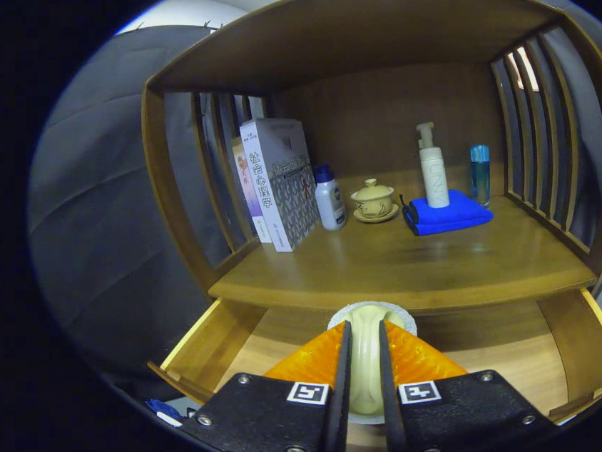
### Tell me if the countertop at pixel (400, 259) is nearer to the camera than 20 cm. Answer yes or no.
No.

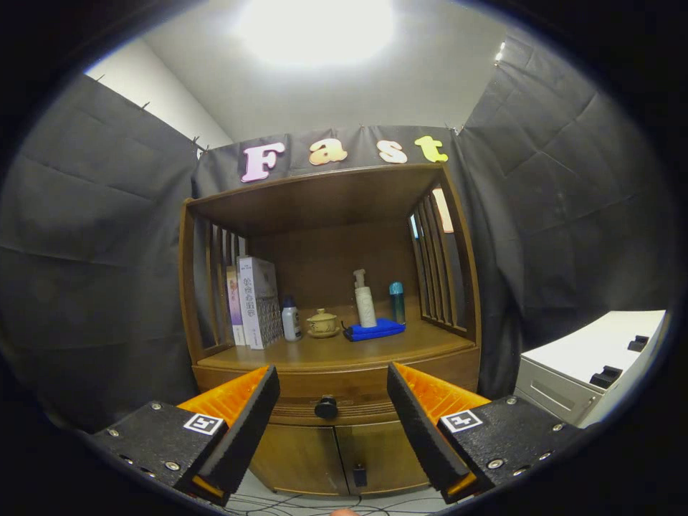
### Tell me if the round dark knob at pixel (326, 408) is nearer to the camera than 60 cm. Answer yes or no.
Yes.

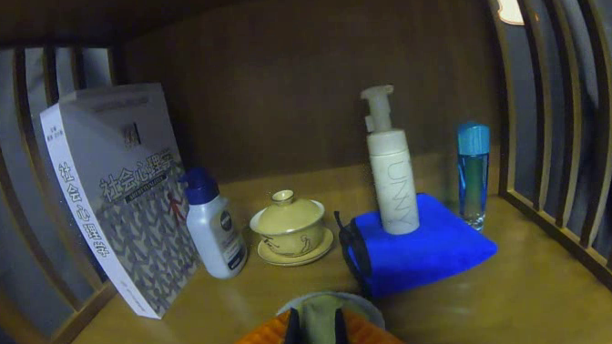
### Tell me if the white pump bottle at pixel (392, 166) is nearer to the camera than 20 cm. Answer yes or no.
No.

